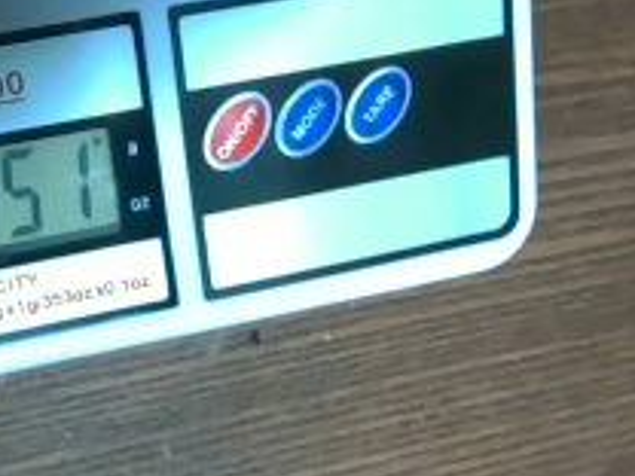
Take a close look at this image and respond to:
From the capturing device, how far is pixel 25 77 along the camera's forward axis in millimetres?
174

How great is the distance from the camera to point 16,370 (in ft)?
0.64

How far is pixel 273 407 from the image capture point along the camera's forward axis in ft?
0.72

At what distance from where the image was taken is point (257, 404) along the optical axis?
0.713 ft

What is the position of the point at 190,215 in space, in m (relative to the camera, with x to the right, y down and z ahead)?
(-0.025, -0.004, 0.191)

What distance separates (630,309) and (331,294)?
0.269ft

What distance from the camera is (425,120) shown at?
0.21 m

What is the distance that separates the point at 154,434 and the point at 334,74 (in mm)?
82

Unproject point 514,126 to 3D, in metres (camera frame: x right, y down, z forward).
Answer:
(0.037, -0.022, 0.216)

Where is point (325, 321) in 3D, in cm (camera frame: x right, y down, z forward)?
(0.1, 1.8, 22.2)

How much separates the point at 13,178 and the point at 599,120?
0.446 ft

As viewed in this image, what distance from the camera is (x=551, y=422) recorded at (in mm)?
246

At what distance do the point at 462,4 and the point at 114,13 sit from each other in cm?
6.9

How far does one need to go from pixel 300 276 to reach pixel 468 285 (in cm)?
4.9

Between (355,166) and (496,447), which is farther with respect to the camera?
(496,447)

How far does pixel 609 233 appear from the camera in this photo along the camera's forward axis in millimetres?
249

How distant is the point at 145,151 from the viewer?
0.18m

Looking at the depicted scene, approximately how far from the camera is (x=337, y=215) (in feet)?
0.67

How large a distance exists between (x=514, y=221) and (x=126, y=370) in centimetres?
8.5
